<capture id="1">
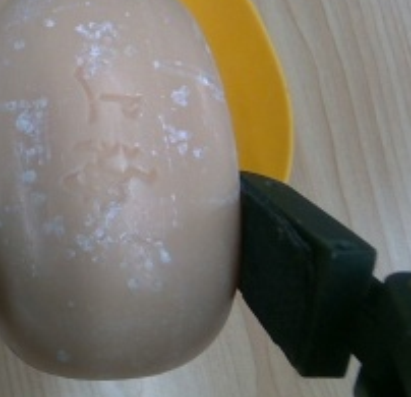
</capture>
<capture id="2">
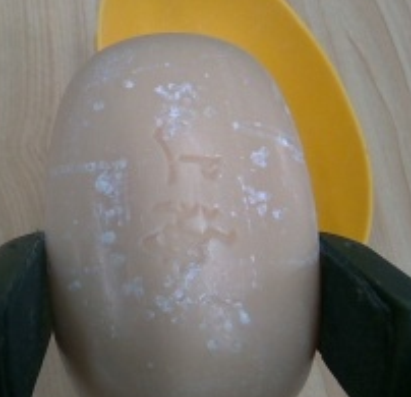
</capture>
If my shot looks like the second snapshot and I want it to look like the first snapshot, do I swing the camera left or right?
right
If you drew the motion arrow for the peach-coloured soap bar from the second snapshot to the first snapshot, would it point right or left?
left
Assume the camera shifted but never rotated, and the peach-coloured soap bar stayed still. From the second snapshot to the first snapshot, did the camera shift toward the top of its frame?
no
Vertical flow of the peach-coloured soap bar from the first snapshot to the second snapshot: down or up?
down
